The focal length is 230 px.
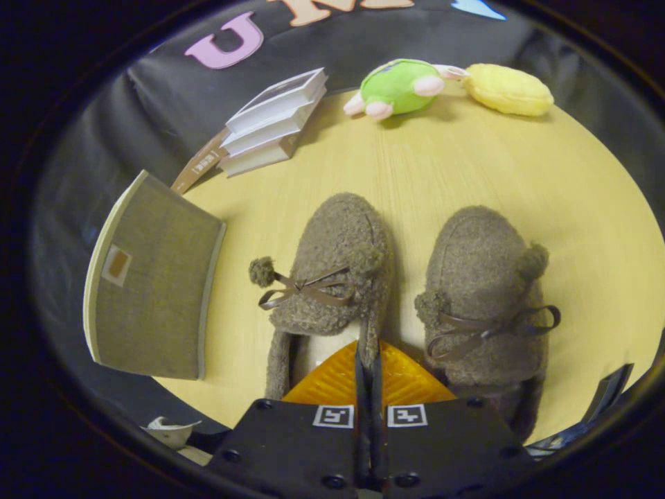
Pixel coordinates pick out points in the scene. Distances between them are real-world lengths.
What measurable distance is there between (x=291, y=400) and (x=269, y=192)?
0.316 meters

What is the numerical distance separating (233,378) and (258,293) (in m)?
0.128

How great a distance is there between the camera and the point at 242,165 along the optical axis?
38.6 centimetres

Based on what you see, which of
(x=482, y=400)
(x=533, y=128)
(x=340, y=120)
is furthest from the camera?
(x=340, y=120)

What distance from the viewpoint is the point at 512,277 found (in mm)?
103

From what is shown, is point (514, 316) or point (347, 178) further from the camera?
point (347, 178)

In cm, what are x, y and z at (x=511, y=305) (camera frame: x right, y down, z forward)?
(10.3, 3.8, 9.8)

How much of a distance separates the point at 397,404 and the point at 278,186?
0.332m

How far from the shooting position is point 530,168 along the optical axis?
0.582 ft

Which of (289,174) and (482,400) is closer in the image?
(482,400)

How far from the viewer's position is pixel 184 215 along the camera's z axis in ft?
0.871

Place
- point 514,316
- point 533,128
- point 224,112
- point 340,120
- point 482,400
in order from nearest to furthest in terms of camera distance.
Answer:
point 482,400 < point 514,316 < point 533,128 < point 340,120 < point 224,112

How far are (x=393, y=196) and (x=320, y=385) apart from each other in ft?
0.703

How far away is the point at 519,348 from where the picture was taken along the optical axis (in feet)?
0.278

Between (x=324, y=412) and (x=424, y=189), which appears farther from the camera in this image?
(x=424, y=189)

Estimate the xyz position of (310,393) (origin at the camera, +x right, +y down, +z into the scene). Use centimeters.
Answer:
(-1.4, 7.5, 8.5)

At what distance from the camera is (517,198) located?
0.171 metres

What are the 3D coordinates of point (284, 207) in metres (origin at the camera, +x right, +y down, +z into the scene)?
(-0.066, -0.064, 0.296)

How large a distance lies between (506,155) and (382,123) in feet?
0.682

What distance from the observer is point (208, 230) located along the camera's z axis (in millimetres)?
307

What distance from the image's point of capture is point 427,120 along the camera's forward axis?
11.09 inches

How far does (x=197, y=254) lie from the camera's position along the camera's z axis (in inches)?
11.14

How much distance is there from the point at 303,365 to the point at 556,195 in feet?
1.079
